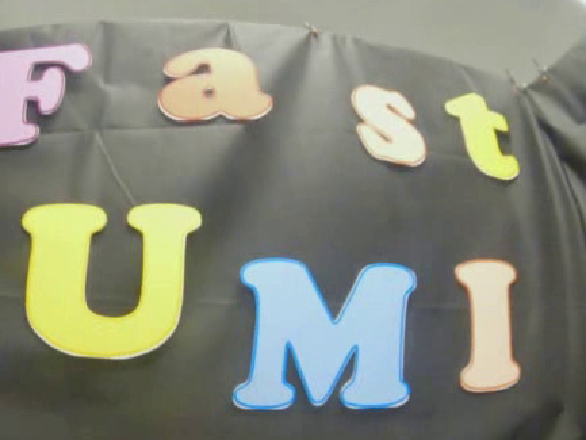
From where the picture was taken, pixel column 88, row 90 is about 88.9 cm away.
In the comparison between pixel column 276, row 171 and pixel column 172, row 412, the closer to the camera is pixel column 172, row 412.
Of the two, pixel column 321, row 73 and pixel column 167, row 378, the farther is pixel column 321, row 73.
